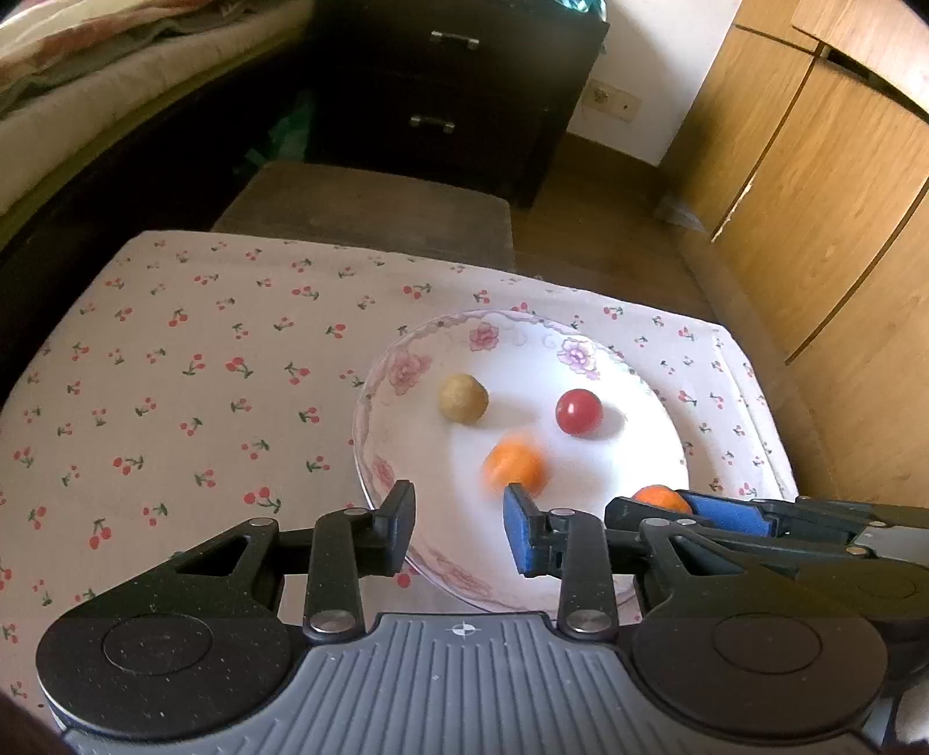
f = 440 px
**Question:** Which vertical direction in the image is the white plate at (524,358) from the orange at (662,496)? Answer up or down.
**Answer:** up

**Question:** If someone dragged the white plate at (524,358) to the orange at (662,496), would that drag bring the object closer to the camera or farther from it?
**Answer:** closer

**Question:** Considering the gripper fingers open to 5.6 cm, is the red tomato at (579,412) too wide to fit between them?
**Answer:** nope

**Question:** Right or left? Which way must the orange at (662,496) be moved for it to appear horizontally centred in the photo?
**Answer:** left

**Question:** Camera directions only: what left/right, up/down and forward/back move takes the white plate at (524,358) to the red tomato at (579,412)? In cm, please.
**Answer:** right: 2.8 cm; down: 3.4 cm; back: 3.2 cm

